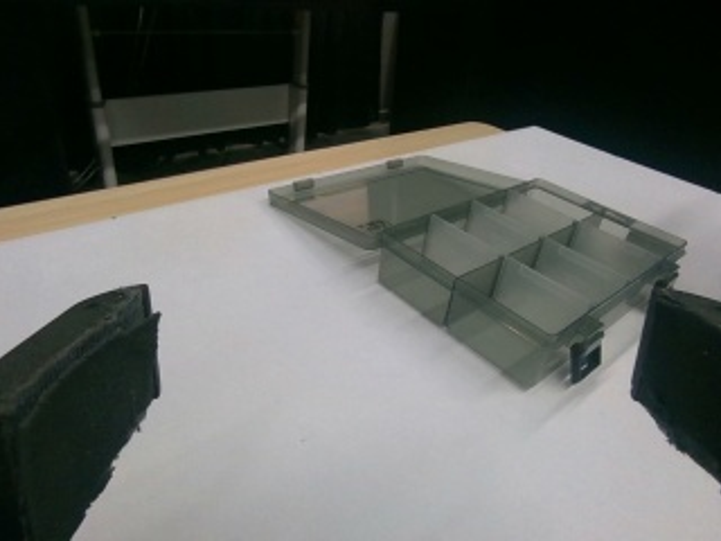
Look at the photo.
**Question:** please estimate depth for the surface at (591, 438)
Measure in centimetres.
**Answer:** That's 25.1 centimetres.

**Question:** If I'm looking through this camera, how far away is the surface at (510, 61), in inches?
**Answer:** Roughly 45.3 inches from the viewpoint.

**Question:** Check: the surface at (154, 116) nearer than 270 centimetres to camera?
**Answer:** Yep.

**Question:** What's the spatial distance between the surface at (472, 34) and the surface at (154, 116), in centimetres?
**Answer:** They're about 83.0 centimetres apart.

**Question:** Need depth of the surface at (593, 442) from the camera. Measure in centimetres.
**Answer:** 24.8 centimetres.

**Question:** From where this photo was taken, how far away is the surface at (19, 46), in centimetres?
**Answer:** About 102.7 centimetres.

